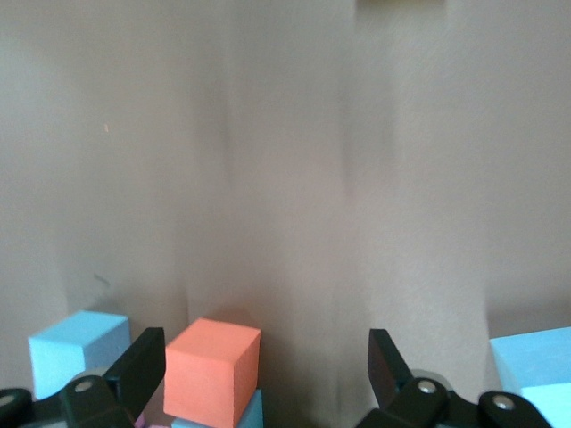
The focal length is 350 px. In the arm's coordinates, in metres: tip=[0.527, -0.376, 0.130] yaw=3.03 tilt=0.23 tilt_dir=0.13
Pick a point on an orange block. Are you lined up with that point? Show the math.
Orange block: at (211, 376)
Where the gripper would land: (311, 267)
Error right in the image ≈ -0.069 m
Error up in the image ≈ -0.071 m
Image right, in the arm's axes = (cos(yaw), sin(yaw)) = (cos(3.03), sin(3.03)) = (-0.994, 0.111)
Image up, in the arm's axes = (-sin(yaw), cos(yaw)) = (-0.111, -0.994)
Move = error right * image right + error up * image up = -0.069 * (-0.994, 0.111) + (-0.071) * (-0.111, -0.994) = (0.076, 0.063) m
Goal = tip + move = (0.527, -0.376) + (0.076, 0.063) = (0.603, -0.313) m
Length of the move = sqrt(0.076^2 + 0.063^2) = 0.099 m
Lined up (within 0.02 m)? 0.099 >= 0.02, so no
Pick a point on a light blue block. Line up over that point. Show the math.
Light blue block: at (87, 341)
Where the gripper would land: (311, 267)
Error right in the image ≈ -0.196 m
Error up in the image ≈ -0.064 m
Image right, in the arm's axes = (cos(yaw), sin(yaw)) = (cos(3.03), sin(3.03)) = (-0.994, 0.111)
Image up, in the arm's axes = (-sin(yaw), cos(yaw)) = (-0.111, -0.994)
Move = error right * image right + error up * image up = -0.196 * (-0.994, 0.111) + (-0.064) * (-0.111, -0.994) = (0.202, 0.042) m
Goal = tip + move = (0.527, -0.376) + (0.202, 0.042) = (0.729, -0.334) m
Length of the move = sqrt(0.202^2 + 0.042^2) = 0.206 m
Lined up before the move (within 0.02 m)? 0.206 >= 0.02, so no
